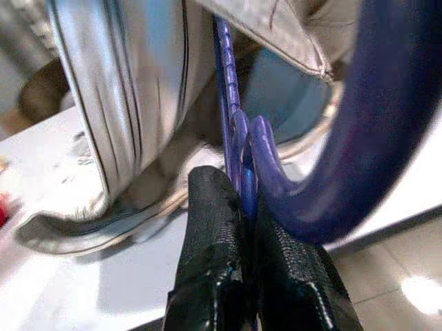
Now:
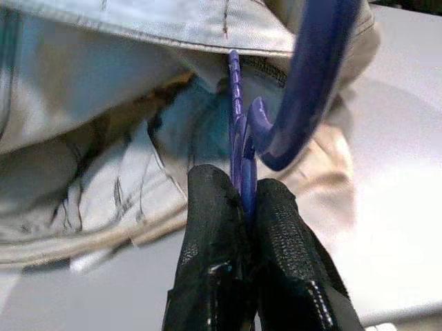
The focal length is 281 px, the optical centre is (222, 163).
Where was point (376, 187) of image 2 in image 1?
hidden
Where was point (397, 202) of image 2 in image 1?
hidden
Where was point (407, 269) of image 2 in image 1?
[427, 182]
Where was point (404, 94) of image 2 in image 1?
hidden
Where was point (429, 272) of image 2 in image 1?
out of view
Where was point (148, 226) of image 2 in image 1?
hidden
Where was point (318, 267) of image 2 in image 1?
on the gripper
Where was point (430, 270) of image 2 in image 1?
out of view
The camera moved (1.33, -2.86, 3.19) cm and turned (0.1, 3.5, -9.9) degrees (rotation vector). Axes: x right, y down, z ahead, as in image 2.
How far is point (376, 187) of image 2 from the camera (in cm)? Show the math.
Match in image 1: hidden, so can't triangulate
Estimated depth ≈ 22.8 cm
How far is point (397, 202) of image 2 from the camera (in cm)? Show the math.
Match in image 1: hidden, so can't triangulate
Estimated depth ≈ 21.4 cm
